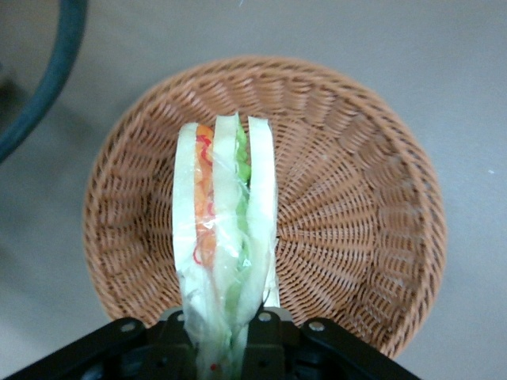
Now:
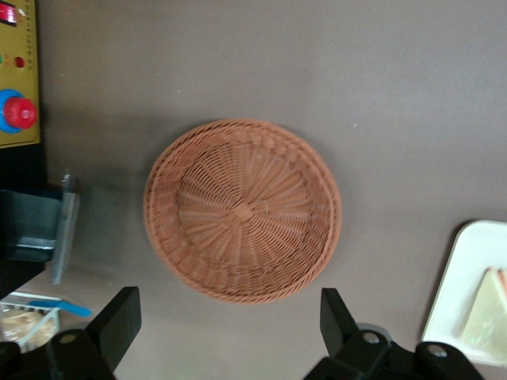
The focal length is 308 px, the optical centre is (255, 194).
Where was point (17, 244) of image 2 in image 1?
out of view
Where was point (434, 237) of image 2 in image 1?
out of view
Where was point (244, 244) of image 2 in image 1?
hidden
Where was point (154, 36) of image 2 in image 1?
out of view
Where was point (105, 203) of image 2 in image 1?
[44, 133]
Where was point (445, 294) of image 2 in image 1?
out of view
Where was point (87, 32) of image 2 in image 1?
out of view
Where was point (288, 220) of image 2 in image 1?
[323, 278]
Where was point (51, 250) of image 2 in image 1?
out of view
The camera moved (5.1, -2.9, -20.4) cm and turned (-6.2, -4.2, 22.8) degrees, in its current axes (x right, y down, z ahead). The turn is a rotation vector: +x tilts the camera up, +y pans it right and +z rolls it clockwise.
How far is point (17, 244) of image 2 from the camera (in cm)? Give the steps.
In image 1: out of view, so can't triangulate
Estimated depth ≈ 46.1 cm
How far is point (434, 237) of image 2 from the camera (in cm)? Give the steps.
In image 1: out of view, so can't triangulate
Estimated depth ≈ 49.5 cm
